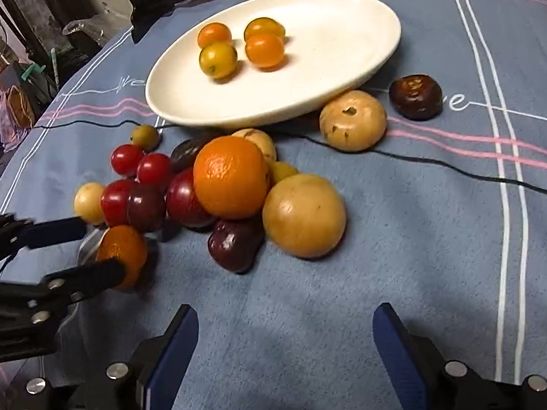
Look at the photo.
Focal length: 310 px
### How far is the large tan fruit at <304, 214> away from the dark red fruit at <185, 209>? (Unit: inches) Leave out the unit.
3.1

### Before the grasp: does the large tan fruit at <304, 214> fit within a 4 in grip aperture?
Yes

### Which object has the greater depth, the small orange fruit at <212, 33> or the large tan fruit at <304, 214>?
small orange fruit

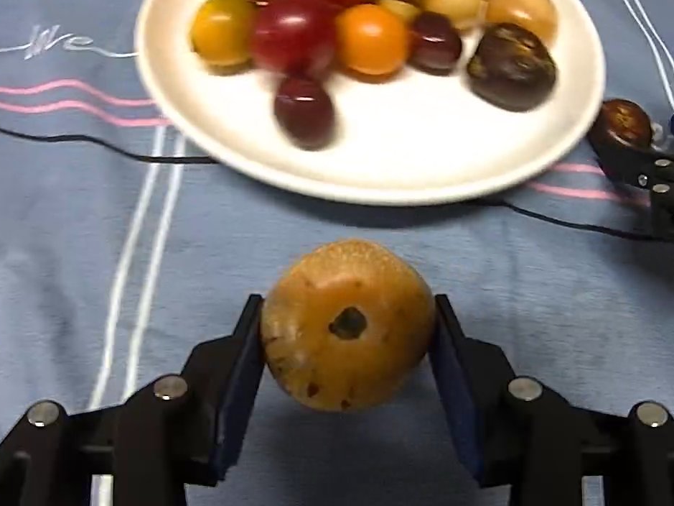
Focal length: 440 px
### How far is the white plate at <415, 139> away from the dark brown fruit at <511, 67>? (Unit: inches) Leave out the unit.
2.3

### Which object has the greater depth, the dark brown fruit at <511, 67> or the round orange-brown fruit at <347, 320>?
dark brown fruit

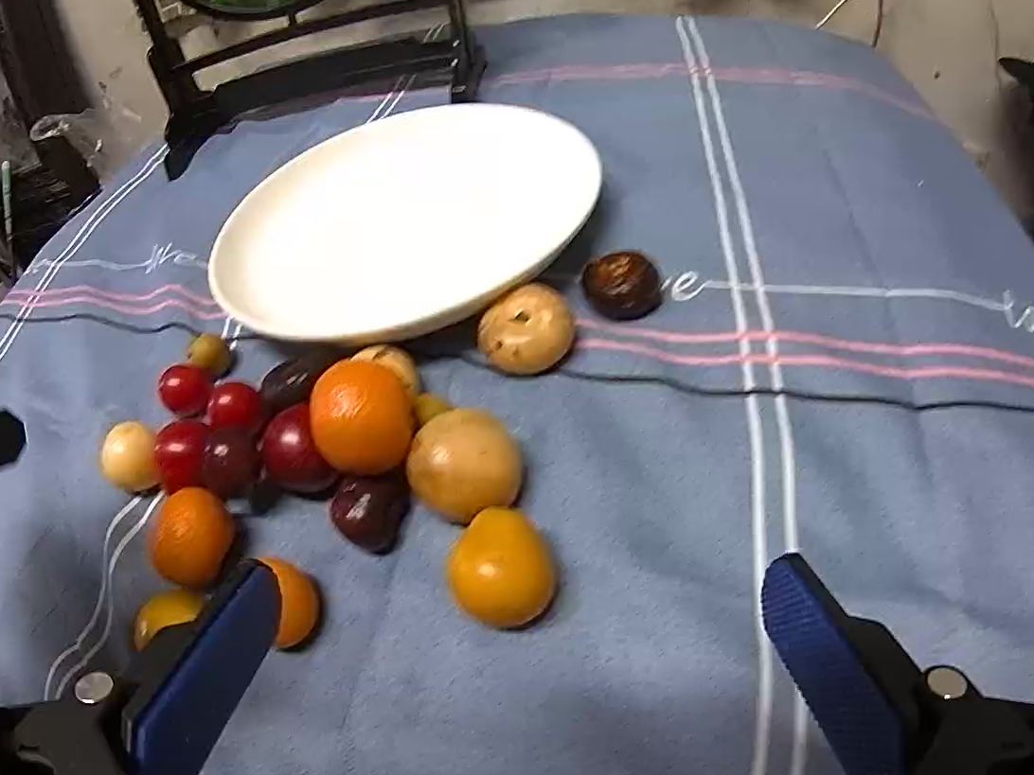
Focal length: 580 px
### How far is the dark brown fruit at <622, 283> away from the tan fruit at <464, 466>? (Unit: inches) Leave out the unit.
5.2

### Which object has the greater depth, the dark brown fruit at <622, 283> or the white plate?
white plate

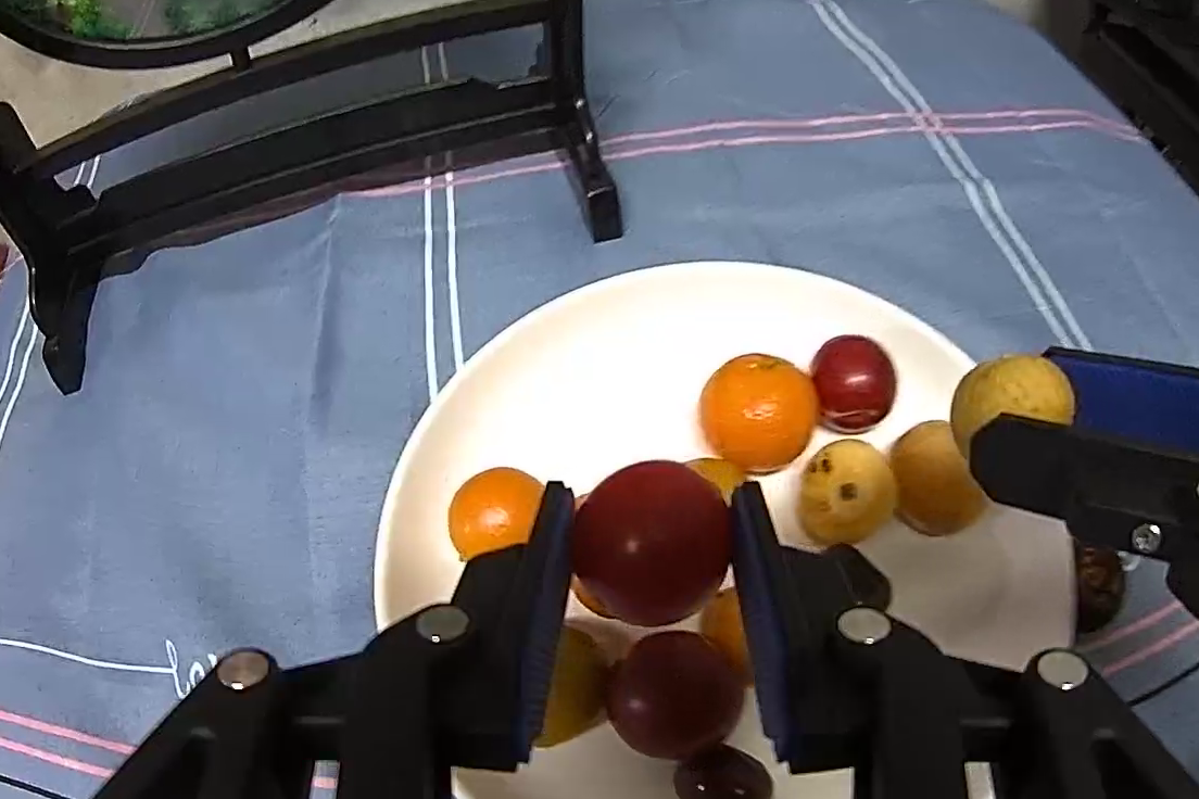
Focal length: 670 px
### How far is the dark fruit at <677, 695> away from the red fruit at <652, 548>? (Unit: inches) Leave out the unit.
3.5

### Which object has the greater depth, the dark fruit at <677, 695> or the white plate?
white plate

